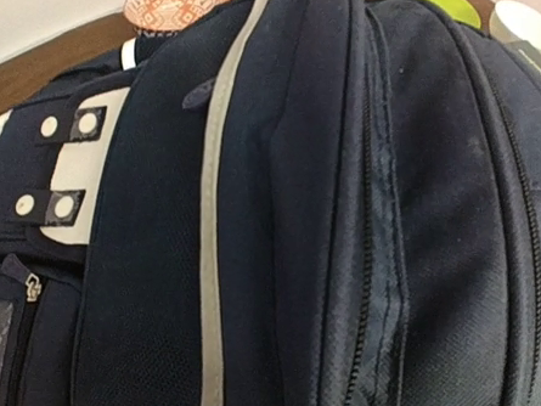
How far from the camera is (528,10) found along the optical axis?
481mm

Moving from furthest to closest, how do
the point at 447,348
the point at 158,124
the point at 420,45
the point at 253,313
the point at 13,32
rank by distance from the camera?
the point at 13,32 > the point at 158,124 > the point at 420,45 > the point at 253,313 > the point at 447,348

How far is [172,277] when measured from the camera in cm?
13.6

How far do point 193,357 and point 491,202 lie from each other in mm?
100

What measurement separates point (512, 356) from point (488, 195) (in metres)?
0.043

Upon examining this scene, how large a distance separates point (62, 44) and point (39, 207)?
0.325 m

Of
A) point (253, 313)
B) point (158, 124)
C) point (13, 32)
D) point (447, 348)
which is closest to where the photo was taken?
point (447, 348)

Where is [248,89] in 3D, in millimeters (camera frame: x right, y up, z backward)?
(-8, 37, -130)

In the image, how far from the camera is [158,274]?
0.458 ft

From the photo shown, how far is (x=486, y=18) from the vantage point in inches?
22.01

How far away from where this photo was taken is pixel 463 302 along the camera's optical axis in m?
0.089

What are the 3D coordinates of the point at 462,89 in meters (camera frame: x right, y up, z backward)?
(0.059, 0.036, -0.115)

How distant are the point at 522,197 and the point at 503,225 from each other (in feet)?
0.042

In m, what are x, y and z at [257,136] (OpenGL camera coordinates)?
(-0.004, 0.020, -0.122)

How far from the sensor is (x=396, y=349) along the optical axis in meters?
0.090

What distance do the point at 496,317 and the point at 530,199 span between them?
0.127 ft

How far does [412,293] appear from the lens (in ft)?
0.316

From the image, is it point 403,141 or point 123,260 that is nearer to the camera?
point 403,141

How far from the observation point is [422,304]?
9.4 cm

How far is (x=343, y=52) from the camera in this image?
0.116 m

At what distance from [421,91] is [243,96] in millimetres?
57

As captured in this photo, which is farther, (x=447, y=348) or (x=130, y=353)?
(x=130, y=353)

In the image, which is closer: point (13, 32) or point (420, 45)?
point (420, 45)
